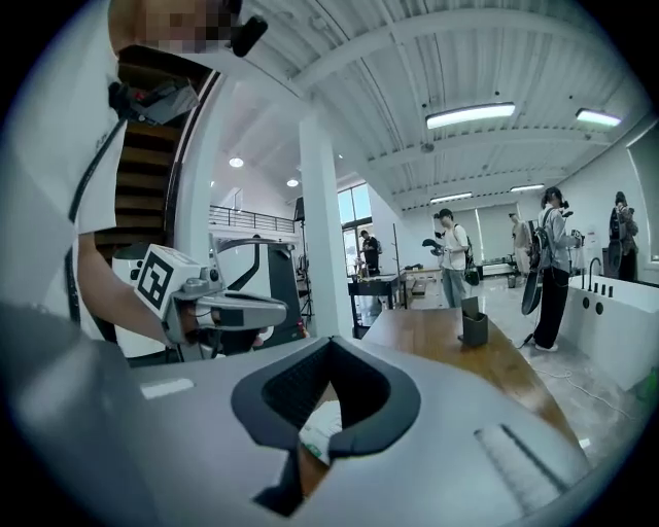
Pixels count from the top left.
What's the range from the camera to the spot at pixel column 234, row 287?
About 102.1 centimetres.
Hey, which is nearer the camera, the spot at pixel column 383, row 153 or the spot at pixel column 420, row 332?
The spot at pixel column 420, row 332 is nearer the lens.
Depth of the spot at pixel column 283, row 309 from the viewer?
The spot at pixel column 283, row 309 sits about 17.6 centimetres away.
